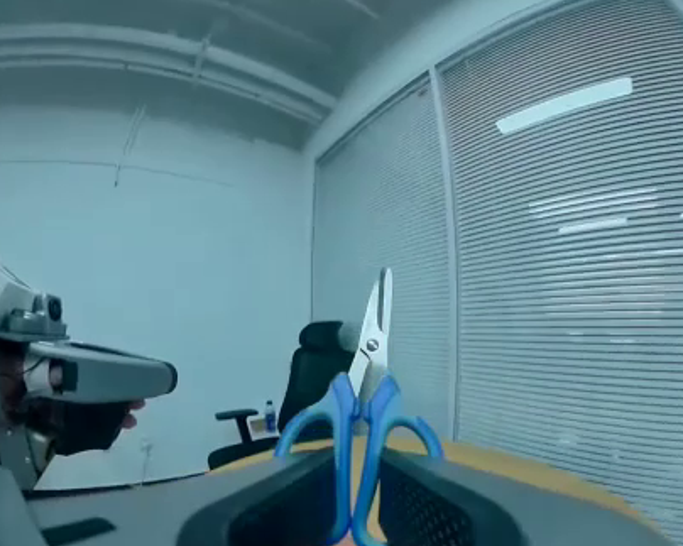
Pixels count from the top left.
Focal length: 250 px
**Hey, which is nearer the camera, point column 188, row 464 or point column 521, row 208?**
The closer one is point column 521, row 208.

**I'd like to know the distance between point column 242, row 230 and point column 207, row 301.**
Somewhere around 0.58 m.

**How far does point column 242, row 230 lie from the point of view of this shot?**
Close to 1.89 m.

**Range to point column 232, row 391?**
That's 1.61 m.

**From this vantage point, how far off is point column 207, row 301?**
I'd estimate 1.66 m.

